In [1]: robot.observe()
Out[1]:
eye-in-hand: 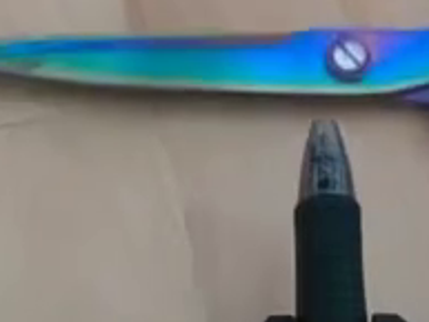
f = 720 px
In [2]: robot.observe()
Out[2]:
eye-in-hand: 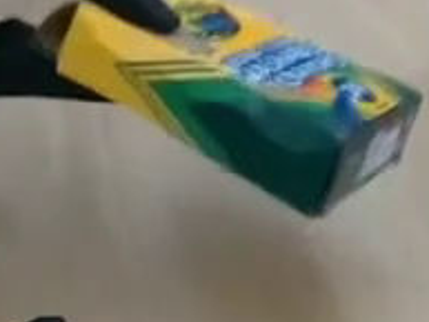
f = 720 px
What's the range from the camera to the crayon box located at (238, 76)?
21.4 cm from the camera.

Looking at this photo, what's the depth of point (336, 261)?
I'd say 26.5 cm.

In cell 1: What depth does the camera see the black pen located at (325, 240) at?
10.7 cm from the camera.

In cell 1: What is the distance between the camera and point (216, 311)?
About 14.5 cm from the camera.

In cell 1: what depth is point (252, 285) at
Somewhere near 14.8 cm.

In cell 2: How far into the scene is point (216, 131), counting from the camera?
Somewhere near 21.4 cm.

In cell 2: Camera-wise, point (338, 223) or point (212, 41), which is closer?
Looks like point (212, 41).

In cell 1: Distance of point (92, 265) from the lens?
Approximately 14.8 cm.

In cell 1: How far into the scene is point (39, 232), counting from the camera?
Approximately 15.0 cm.

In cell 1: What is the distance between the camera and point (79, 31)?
16.8 cm, roughly.

